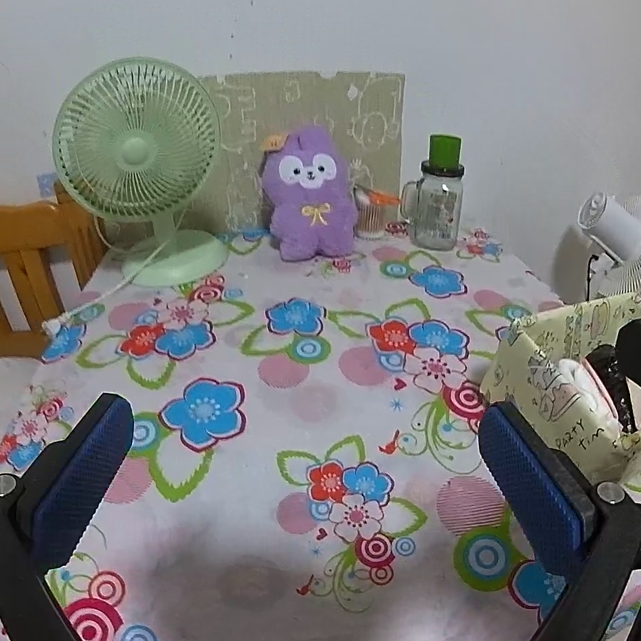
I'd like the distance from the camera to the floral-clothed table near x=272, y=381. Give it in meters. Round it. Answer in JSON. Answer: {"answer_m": 0.42}
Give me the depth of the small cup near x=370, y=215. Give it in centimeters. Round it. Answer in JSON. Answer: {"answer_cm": 70}
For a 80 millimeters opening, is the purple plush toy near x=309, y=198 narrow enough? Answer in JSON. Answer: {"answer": false}
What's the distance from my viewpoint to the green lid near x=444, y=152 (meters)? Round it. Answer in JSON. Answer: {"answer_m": 0.61}
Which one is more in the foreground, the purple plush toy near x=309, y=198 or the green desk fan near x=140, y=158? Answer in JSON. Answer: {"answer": "green desk fan"}
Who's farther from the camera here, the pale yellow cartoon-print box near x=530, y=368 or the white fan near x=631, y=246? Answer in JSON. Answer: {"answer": "white fan"}
